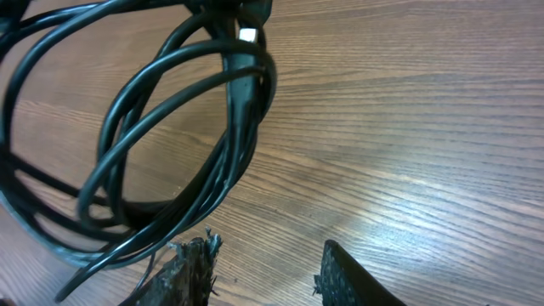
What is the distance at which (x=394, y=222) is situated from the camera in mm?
265

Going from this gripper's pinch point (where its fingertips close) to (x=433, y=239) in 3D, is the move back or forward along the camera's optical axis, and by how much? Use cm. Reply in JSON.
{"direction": "forward", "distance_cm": 15.3}

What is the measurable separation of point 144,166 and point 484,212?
17.57 inches

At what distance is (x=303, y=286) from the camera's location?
0.281 m

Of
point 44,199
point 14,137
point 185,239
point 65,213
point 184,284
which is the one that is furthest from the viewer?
point 14,137

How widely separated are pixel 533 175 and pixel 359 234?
6.07 inches

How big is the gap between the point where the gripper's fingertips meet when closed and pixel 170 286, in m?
0.041

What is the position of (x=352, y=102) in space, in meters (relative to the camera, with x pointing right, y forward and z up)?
(0.098, 0.328, 0.059)

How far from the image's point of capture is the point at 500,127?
0.255 meters

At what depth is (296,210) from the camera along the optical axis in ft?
1.025

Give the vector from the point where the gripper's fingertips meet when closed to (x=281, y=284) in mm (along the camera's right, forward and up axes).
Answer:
(13, 196, -106)

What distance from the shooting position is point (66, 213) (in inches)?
19.39

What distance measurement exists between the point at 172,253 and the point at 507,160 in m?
0.383

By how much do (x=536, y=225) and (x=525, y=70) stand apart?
0.482ft

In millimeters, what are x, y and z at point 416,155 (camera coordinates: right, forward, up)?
(148, 278, -4)

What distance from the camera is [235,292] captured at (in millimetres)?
310

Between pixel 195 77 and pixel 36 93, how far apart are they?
57.0 centimetres

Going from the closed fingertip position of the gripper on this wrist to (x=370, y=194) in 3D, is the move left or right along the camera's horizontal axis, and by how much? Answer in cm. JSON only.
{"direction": "right", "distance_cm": 10.4}

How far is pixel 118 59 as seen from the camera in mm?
605

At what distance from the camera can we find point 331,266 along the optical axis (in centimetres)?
8.0

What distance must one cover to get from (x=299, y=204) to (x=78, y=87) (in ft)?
2.041

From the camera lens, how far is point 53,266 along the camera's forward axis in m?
0.462

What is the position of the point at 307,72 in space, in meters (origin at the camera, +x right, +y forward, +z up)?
(0.051, 0.372, 0.106)

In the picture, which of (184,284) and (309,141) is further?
(309,141)

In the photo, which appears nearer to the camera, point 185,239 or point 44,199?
point 185,239

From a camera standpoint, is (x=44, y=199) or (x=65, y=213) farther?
(x=44, y=199)

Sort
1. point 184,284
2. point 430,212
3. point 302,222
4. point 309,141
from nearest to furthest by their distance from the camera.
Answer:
point 184,284
point 430,212
point 302,222
point 309,141
